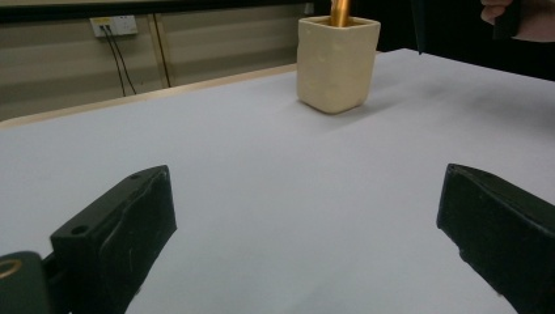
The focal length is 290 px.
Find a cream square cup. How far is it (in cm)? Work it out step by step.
Pixel: (337, 62)
Endpoints: (335, 113), (339, 28)
Apparent size = √((339 − 335)² + (113 − 28)²) = 85 px
Real size ≈ 10.2 cm
Depth = focal length × real size / apparent size = 290 × 10.2 / 85 = 34.8 cm
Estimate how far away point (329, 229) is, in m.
0.216
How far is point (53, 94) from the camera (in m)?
1.219
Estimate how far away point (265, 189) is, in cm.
25.5
